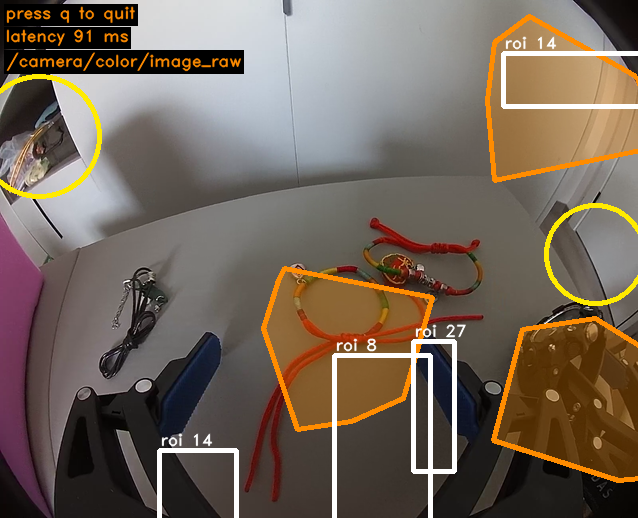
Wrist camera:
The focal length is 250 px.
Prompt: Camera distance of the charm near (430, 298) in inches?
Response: 5.0

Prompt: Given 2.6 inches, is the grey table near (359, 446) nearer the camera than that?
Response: no

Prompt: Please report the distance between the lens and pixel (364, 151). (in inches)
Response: 12.7

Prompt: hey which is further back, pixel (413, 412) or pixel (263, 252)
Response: pixel (263, 252)

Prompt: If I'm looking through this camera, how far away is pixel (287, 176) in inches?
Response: 14.6

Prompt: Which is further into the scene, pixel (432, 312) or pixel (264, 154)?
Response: pixel (264, 154)

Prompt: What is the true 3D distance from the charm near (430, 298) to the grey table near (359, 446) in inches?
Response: 3.4

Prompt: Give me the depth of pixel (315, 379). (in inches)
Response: 4.2

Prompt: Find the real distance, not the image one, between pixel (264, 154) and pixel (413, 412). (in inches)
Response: 14.3

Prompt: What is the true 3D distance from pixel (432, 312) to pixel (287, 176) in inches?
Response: 12.6

